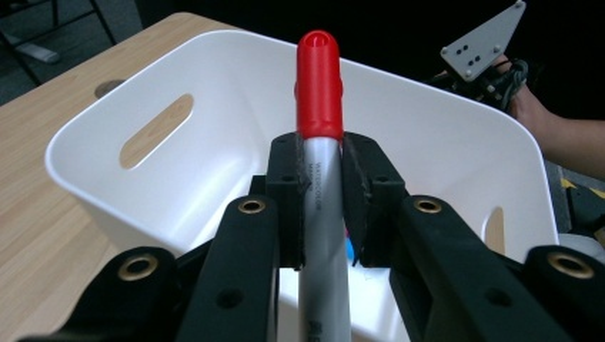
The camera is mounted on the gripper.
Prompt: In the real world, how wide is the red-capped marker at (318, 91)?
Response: The span of the red-capped marker at (318, 91) from edge to edge is 1.9 cm.

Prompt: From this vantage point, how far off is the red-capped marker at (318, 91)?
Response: The distance from the camera to the red-capped marker at (318, 91) comes out to 12.2 cm.

